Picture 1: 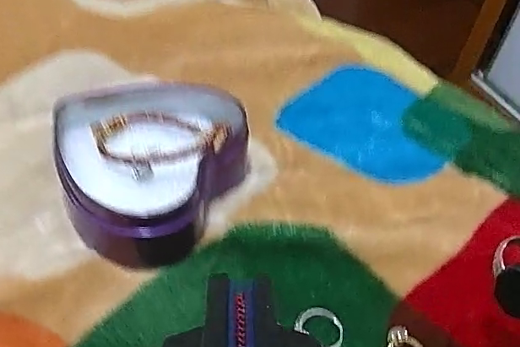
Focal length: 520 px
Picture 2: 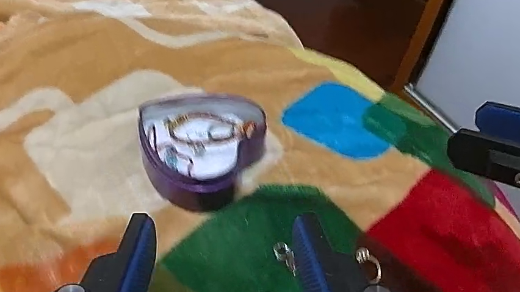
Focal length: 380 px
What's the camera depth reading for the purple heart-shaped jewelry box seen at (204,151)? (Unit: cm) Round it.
27 cm
